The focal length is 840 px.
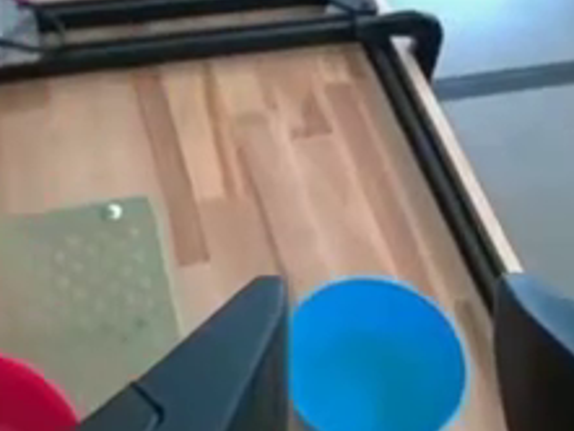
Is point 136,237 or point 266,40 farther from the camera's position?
point 266,40

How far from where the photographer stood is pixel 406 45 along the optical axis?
0.762 metres

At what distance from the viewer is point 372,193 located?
67.4 cm

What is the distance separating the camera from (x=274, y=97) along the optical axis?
2.374 ft

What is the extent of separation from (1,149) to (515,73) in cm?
163.3

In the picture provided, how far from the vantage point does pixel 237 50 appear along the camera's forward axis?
746mm

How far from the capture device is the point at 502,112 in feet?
6.467

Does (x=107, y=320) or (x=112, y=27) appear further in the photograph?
(x=112, y=27)

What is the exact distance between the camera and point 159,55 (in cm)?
72.9

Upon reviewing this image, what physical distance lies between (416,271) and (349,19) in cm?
26.0

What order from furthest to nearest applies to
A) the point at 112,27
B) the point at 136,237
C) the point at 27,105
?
the point at 112,27 → the point at 27,105 → the point at 136,237

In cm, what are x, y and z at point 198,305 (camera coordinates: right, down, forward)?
(-6.1, 6.2, 59.9)

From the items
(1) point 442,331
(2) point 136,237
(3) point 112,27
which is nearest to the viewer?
(1) point 442,331

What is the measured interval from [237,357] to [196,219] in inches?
22.16

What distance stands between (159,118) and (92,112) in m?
0.054

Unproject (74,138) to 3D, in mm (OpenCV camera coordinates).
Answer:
(-167, -61, 676)

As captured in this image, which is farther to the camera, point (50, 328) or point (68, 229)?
point (68, 229)

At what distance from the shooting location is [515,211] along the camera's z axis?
1.791 meters

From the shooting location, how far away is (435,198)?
2.218ft

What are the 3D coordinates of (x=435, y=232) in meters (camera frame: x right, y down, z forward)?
(0.116, 0.013, 0.656)

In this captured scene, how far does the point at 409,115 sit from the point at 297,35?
5.00 inches

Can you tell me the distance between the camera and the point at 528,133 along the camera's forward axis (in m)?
1.936

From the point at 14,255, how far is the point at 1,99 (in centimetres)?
15.8
